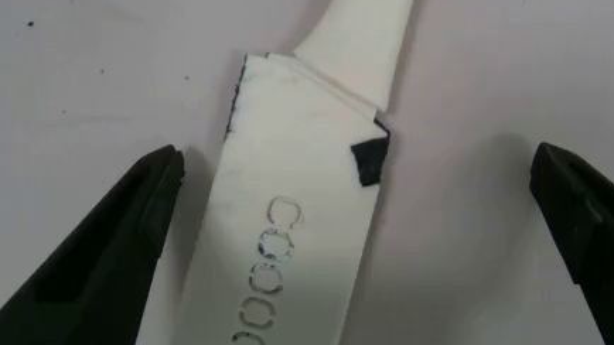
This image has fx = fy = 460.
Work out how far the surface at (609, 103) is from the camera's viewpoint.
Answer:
about 0.136 m
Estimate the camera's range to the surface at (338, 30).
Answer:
about 0.118 m
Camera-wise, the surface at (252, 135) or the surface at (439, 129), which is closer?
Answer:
the surface at (252, 135)
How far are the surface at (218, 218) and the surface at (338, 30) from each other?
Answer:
about 0.057 m
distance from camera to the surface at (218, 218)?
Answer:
about 0.116 m
